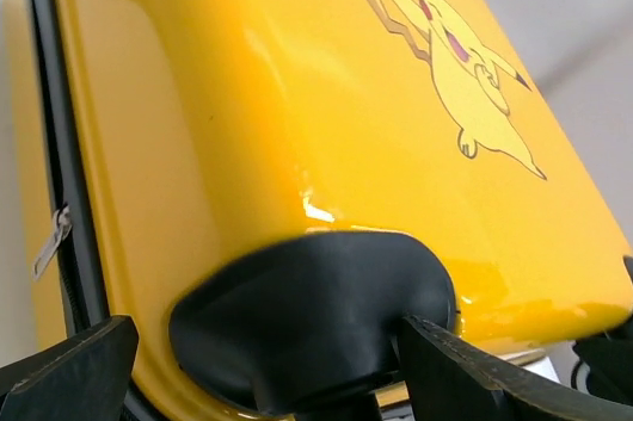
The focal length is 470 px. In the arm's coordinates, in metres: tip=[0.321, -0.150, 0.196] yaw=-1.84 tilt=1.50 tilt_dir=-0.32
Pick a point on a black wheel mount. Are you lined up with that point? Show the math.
Black wheel mount: pixel (309, 314)
Spot straight below the gripper: (263, 322)
Gap right in the image ≈ 0.000 m
Gap up in the image ≈ -0.008 m
Image right, in the arm's axes = (cos(yaw), sin(yaw)) = (cos(-1.84), sin(-1.84)) = (-0.266, -0.964)
Image up, in the arm's axes = (-sin(yaw), cos(yaw)) = (0.964, -0.266)
Move = gap right * image right + gap up * image up = 0.000 * (-0.266, -0.964) + (-0.008) * (0.964, -0.266) = (-0.008, 0.002) m
Goal = tip + move = (0.321, -0.150) + (-0.008, 0.002) = (0.313, -0.148) m
Length of the move = sqrt((-0.008)^2 + 0.002^2) = 0.008 m
Lined up (within 0.02 m)? 0.008 < 0.02, so yes
